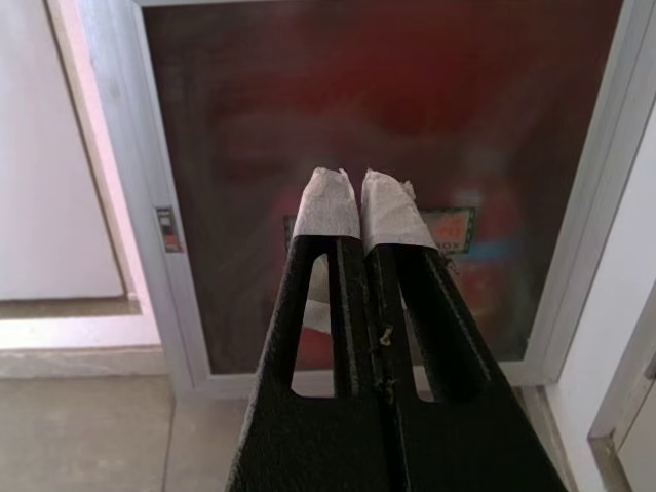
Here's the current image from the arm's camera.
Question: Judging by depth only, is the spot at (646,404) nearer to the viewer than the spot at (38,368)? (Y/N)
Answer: Y

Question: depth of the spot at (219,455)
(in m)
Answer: 1.33

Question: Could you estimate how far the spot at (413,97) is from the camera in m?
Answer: 0.84

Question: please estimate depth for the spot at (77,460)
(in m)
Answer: 1.32

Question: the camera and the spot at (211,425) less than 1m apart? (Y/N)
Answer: N

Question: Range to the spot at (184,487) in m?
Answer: 1.28

